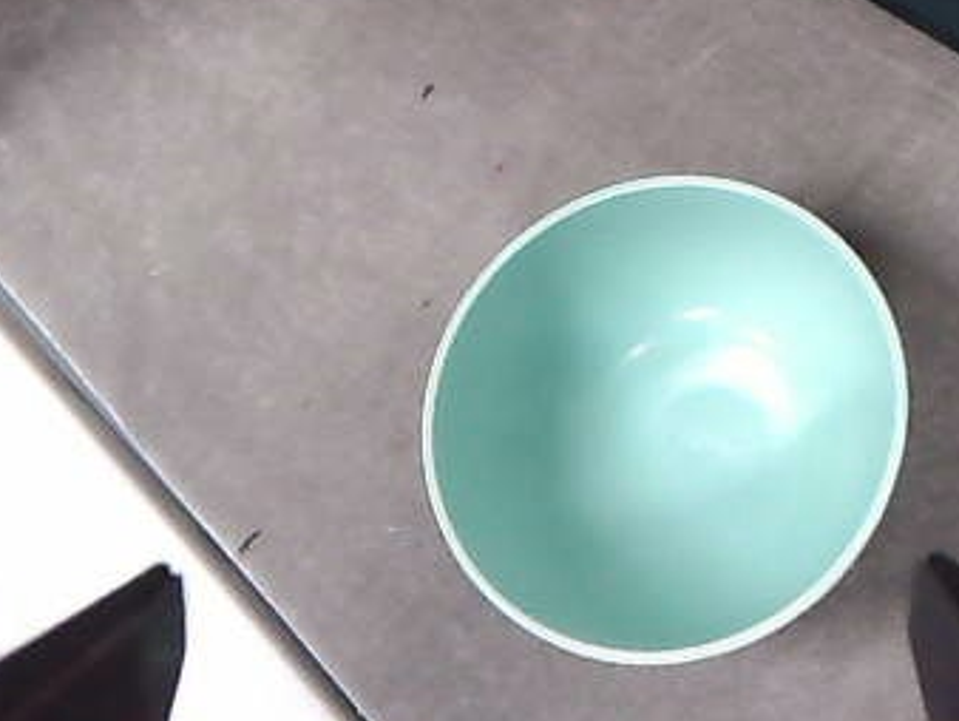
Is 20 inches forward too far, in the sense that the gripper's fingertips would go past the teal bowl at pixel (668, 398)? Yes
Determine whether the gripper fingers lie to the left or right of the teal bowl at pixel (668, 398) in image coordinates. left
